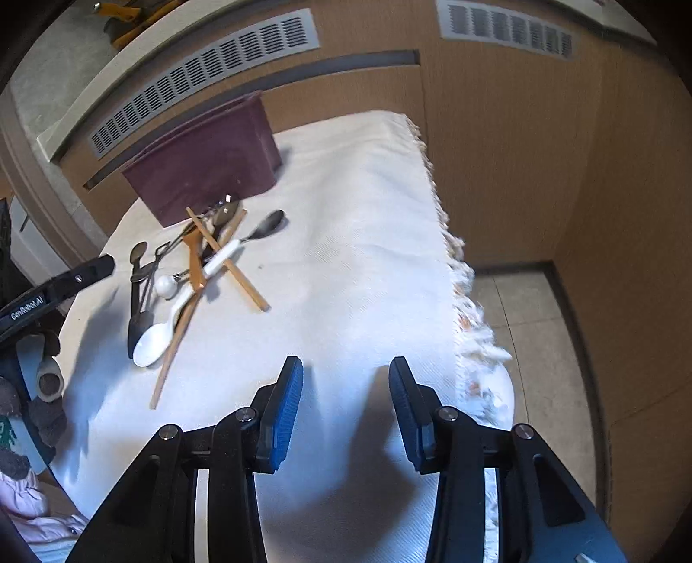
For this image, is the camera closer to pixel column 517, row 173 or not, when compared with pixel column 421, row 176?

no

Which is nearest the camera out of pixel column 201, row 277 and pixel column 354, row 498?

pixel column 354, row 498

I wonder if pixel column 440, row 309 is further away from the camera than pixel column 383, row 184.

no

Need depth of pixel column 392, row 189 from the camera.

approximately 21.4 centimeters

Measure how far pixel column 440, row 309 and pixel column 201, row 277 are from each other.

approximately 17.0 centimeters

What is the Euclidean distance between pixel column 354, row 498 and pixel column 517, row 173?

approximately 59.9 centimeters

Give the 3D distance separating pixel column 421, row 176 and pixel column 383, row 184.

approximately 4.3 centimeters

